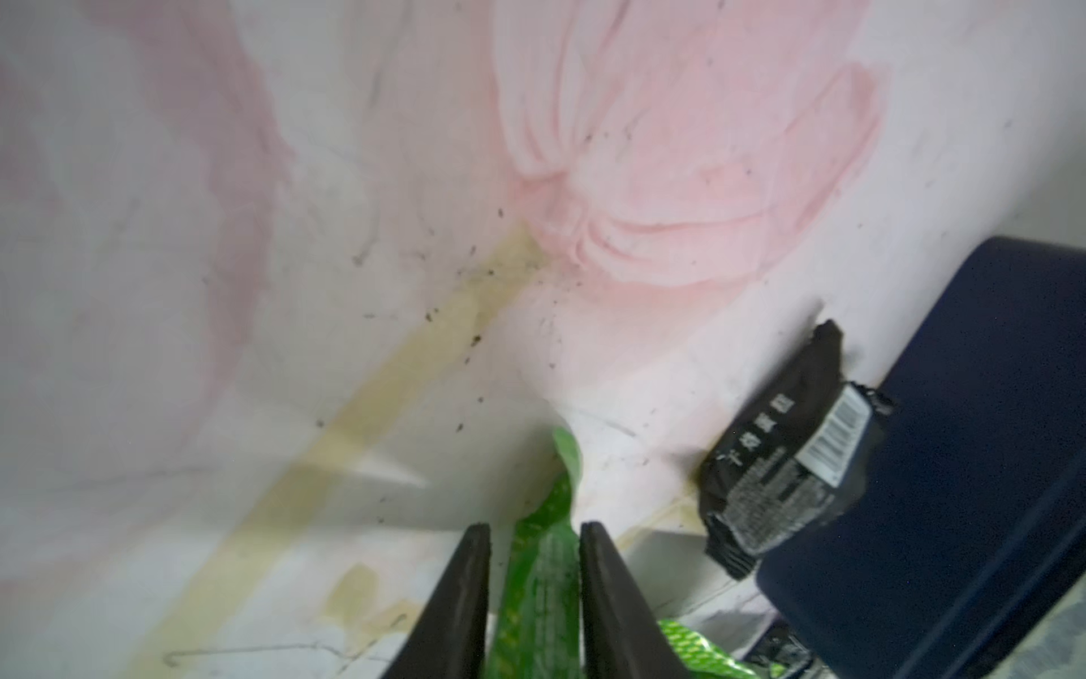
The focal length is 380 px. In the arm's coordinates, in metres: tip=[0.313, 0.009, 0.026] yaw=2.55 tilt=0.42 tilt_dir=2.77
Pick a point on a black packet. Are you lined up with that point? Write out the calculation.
Black packet: at (786, 463)
Spot straight below the gripper: (535, 546)
Offset right in the picture: about 0.084 m
Offset up in the picture: about 0.001 m
Picture right, in the arm's axes = (cos(yaw), sin(yaw)) = (cos(2.55), sin(2.55)) = (-0.830, 0.558)
Picture up, in the arm's axes = (-sin(yaw), cos(yaw)) = (-0.558, -0.830)
Move = offset right * picture right + offset up * picture up = 0.084 * (-0.830, 0.558) + 0.001 * (-0.558, -0.830) = (-0.070, 0.046) m
Target = tip + move = (0.313, 0.009) + (-0.070, 0.046) = (0.243, 0.055) m
Length of the move = sqrt((-0.070)^2 + 0.046^2) = 0.084 m
Lined up (within 0.02 m)? 0.084 >= 0.02, so no
